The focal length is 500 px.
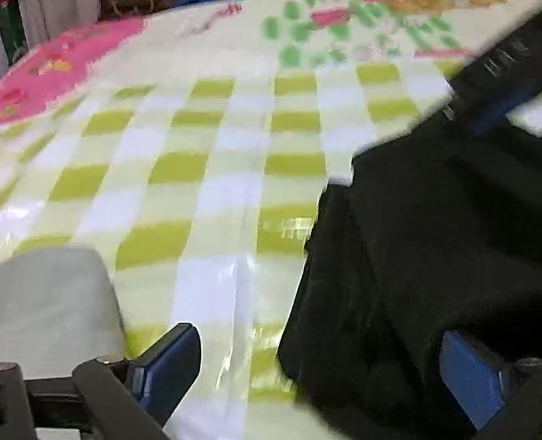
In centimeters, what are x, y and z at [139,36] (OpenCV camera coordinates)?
(-29.8, -40.5, 103.1)

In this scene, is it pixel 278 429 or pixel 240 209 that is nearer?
pixel 278 429

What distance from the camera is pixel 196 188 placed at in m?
0.432

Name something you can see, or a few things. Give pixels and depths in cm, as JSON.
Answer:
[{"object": "bed", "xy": [209, 170], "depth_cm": 45.6}, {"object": "folded grey-green cloth", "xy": [3, 322], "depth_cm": 29.5}]

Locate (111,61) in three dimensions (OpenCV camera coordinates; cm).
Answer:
(-31.4, -30.5, 89.7)

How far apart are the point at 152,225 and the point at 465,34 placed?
2.028 ft

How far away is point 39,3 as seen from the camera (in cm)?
190.7

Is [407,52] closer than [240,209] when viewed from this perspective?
No

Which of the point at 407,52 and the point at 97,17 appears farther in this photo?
the point at 97,17

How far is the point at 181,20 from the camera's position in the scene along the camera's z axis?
1083mm

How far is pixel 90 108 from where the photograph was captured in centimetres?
59.9

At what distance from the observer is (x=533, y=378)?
0.266 feet

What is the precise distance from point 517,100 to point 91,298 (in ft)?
0.900

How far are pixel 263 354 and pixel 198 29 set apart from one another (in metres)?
0.861

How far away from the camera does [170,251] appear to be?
1.209ft

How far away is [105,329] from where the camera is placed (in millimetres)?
282

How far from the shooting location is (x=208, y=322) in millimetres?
307

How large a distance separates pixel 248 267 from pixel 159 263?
0.069m
